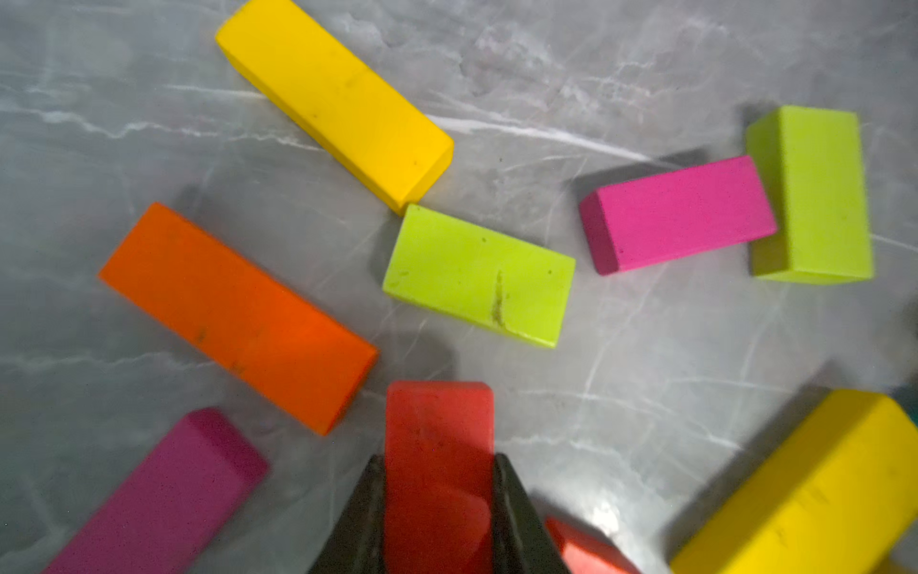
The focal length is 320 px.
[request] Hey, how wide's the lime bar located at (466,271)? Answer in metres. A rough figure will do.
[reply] Roughly 0.03 m.
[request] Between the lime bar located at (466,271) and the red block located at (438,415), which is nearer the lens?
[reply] The red block is the nearer one.
